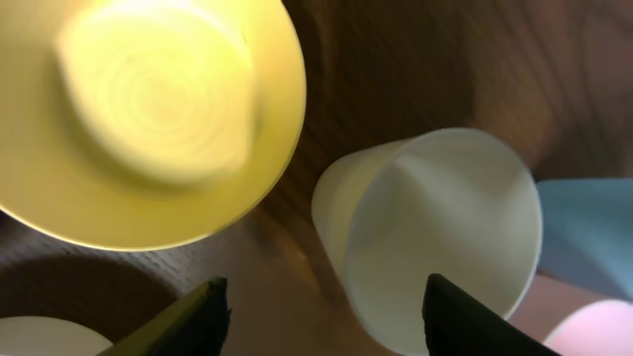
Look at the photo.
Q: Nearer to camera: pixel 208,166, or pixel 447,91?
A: pixel 208,166
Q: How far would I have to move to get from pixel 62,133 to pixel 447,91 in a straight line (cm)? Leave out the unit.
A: 19.7
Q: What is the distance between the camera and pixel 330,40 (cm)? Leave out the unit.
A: 17.0
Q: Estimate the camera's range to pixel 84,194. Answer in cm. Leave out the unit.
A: 12.8
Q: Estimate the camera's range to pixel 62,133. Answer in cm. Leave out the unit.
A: 13.7
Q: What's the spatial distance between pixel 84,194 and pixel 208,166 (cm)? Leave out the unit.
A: 5.2
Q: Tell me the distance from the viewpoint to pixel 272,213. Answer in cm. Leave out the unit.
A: 17.3
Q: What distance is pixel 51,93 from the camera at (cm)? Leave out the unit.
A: 13.4
